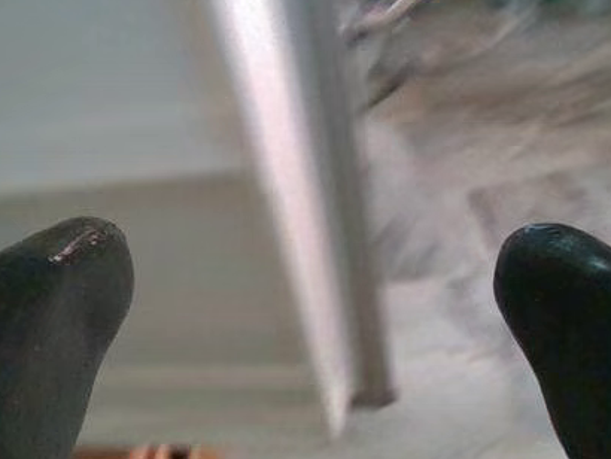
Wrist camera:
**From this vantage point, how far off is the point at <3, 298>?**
Roughly 6.9 centimeters from the viewpoint.

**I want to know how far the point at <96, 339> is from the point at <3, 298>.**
Looks like 2.1 centimeters.

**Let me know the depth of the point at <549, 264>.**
Somewhere near 9.3 centimeters.

